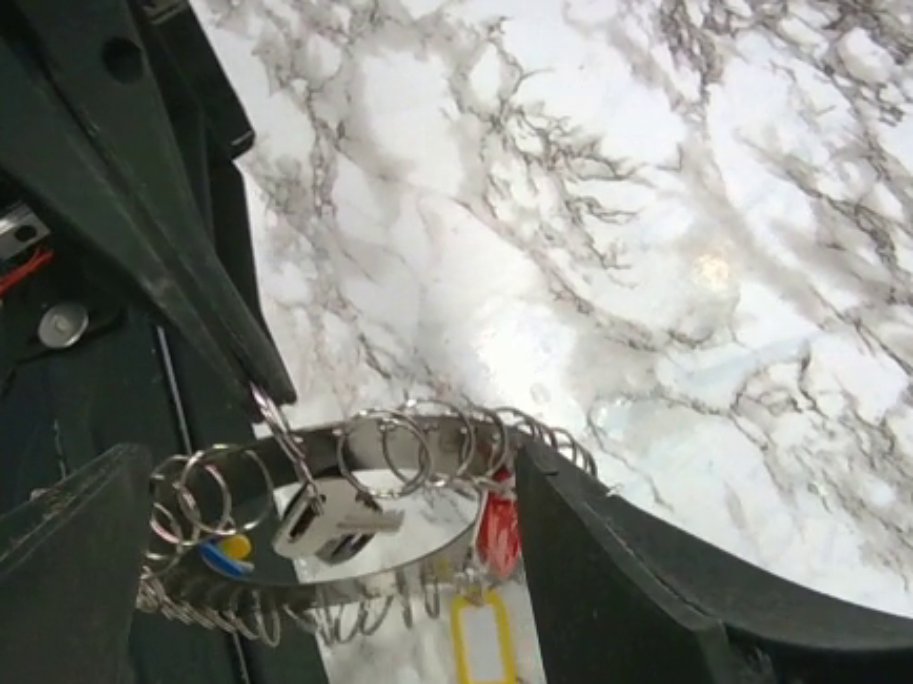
The gap between the jaw tips and the silver key is about 5.5 centimetres.
To center on the yellow tag, the arm must translate right.
The along-axis distance from the fingertips to the yellow tag works out to 4.3 centimetres.
